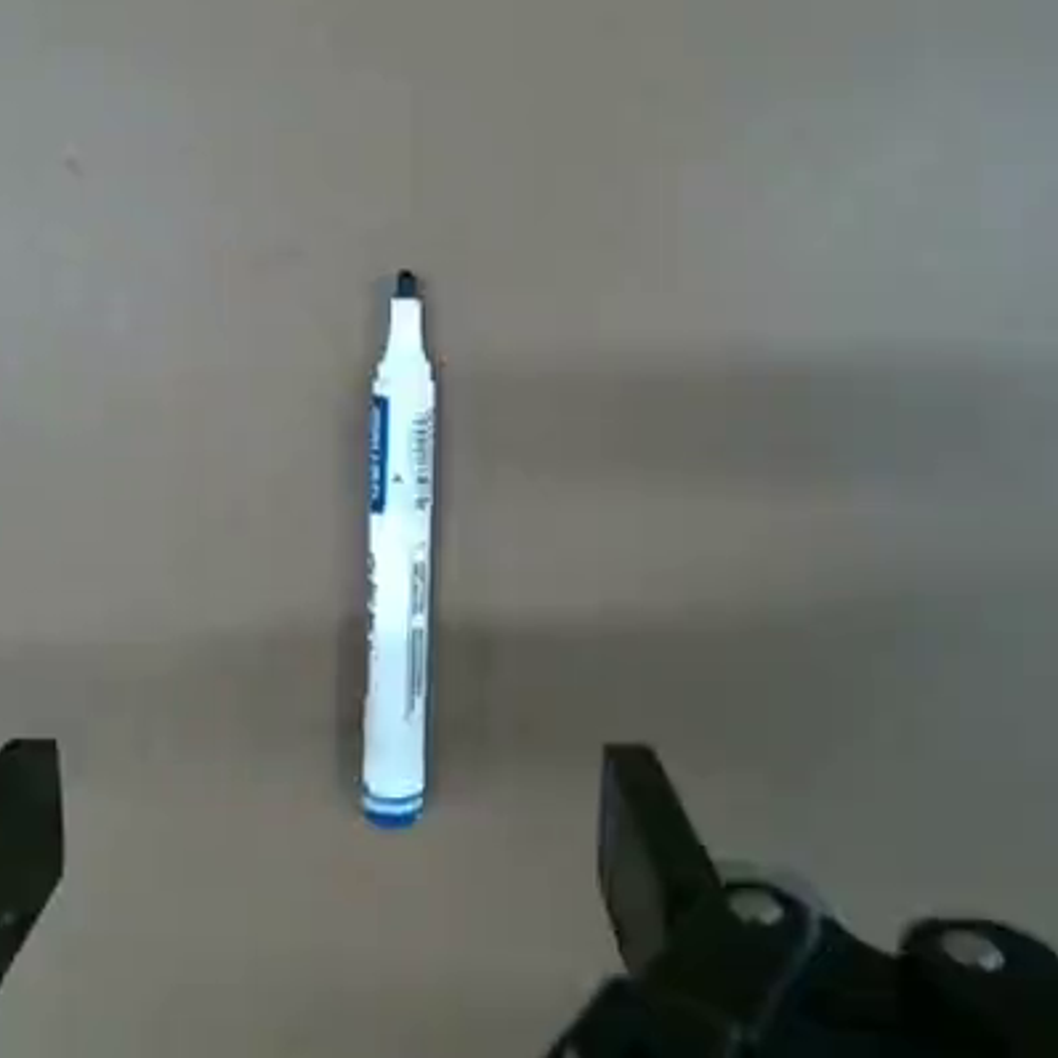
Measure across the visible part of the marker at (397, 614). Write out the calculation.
Physical span ≈ 13.9 cm
Edge pixels: (393, 828), (406, 272)
Span in pixels = √((406 - 393)² + (828 - 272)²) = 556 px
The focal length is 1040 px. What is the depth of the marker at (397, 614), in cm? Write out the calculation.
Depth = focal length × physical span / span in pixels = 1040 × 13.9 / 556 = 26.0 cm
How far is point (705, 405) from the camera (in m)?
0.257
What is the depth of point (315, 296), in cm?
25.5
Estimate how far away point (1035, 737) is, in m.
0.265
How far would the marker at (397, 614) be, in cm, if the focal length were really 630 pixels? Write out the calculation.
Depth = focal length × physical span / span in pixels = 630 × 13.9 / 556 = 15.8 cm
